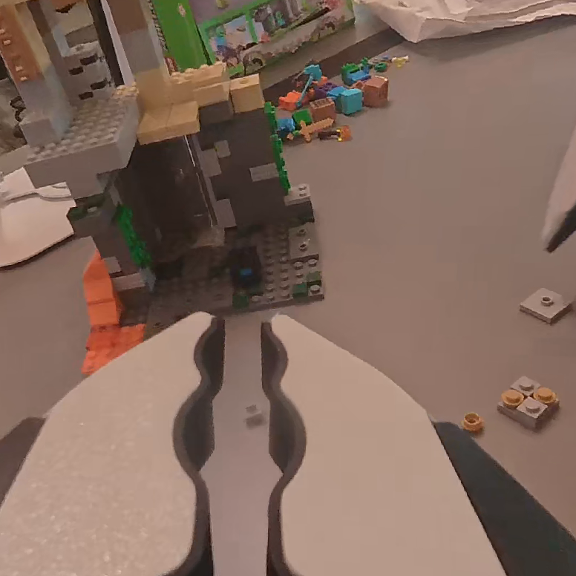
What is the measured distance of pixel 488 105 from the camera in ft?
1.529

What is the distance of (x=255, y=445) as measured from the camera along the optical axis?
0.806 feet

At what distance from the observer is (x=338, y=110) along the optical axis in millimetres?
514

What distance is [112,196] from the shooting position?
30.9 cm

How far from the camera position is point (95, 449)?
84 mm

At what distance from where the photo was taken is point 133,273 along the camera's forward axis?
32.4 centimetres

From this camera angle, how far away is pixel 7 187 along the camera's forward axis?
1.692 feet

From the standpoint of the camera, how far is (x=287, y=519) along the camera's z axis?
74 mm

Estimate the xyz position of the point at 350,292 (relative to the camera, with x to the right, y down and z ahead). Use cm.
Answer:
(3.1, 0.6, 31.8)

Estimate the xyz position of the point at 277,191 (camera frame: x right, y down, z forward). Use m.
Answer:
(-0.008, -0.054, 0.371)

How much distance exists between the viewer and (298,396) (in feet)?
0.325
